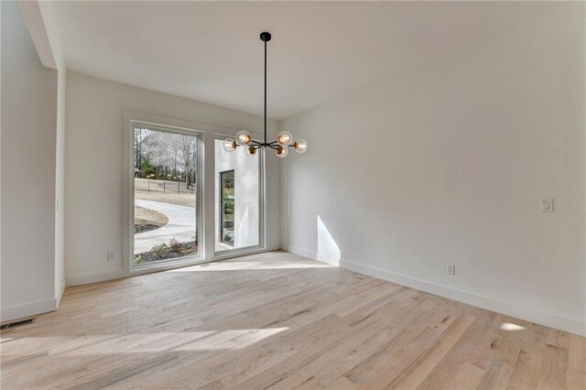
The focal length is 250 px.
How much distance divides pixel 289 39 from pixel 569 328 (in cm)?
377

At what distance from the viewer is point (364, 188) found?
3.85 meters

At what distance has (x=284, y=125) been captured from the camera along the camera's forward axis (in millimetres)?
5402

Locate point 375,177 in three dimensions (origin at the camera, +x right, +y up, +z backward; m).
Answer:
(1.21, 0.26, -3.70)

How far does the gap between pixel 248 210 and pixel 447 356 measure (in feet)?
13.3

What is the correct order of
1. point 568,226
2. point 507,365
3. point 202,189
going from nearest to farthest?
point 507,365, point 568,226, point 202,189

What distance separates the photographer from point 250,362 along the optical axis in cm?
186

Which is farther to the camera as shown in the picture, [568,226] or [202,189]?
[202,189]

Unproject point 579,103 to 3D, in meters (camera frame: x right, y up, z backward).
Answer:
(2.47, 0.78, -2.18)

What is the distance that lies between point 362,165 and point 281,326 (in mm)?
2561

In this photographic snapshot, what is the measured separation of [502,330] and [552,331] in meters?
0.41

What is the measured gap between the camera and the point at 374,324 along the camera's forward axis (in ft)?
7.78

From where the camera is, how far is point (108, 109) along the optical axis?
3564 millimetres

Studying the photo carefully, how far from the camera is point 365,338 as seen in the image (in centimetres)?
215

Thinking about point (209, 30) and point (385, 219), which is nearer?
point (209, 30)

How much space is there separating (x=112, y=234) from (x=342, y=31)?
3952 mm

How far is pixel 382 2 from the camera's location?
2186 millimetres

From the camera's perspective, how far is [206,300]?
9.58 ft

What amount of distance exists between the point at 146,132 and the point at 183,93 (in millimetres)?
847

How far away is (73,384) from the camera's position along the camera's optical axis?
1629mm

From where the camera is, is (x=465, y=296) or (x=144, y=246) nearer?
(x=465, y=296)

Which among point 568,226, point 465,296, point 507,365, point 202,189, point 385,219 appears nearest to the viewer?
point 507,365

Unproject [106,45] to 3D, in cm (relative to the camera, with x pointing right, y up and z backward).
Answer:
(-206, 165, -279)
